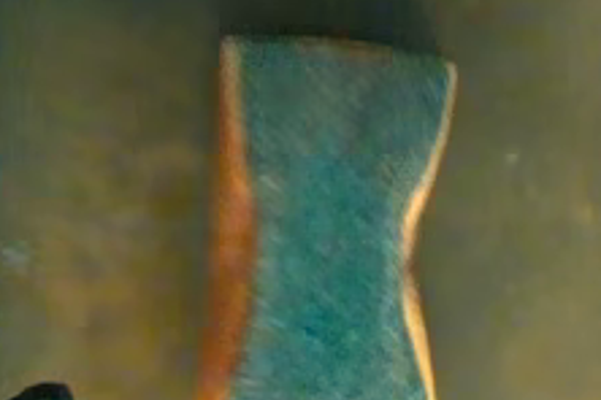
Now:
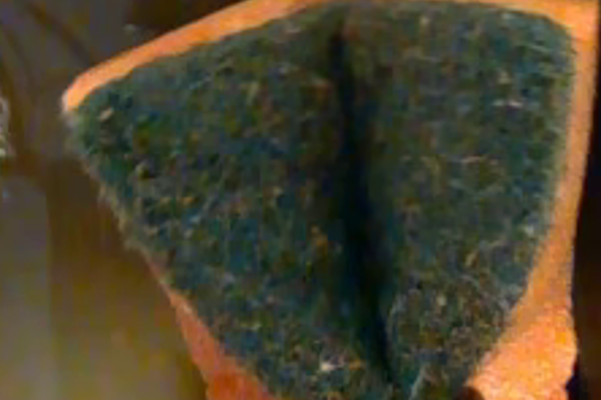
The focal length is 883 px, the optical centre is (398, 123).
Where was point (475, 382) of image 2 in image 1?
moved
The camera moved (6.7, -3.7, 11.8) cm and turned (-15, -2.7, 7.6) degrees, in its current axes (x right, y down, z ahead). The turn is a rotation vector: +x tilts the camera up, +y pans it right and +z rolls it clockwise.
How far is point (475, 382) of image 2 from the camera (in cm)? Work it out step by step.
In image 1: it moved, so can't triangulate
Estimated depth: about 8.2 cm
